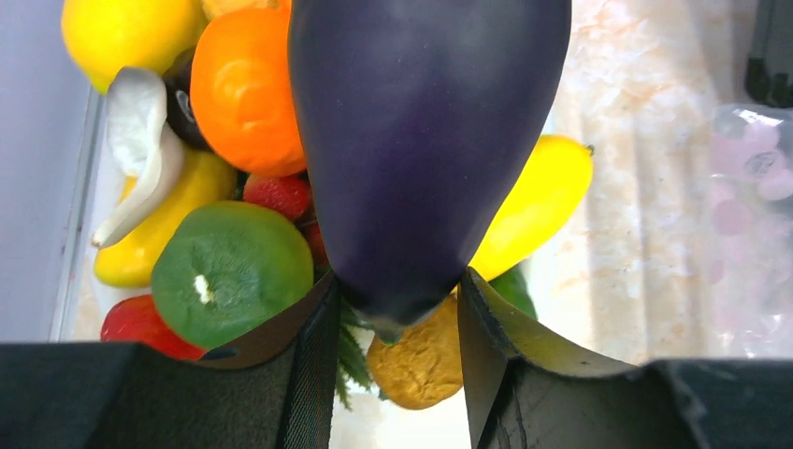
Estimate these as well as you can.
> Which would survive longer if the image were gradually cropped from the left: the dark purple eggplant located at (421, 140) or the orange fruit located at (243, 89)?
The dark purple eggplant
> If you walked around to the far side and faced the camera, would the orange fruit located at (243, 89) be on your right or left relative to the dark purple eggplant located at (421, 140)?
Right
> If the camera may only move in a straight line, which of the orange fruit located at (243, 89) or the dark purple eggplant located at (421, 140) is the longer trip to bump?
The orange fruit
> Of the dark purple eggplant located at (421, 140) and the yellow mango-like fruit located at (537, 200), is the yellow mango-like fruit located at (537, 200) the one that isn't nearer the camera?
Yes
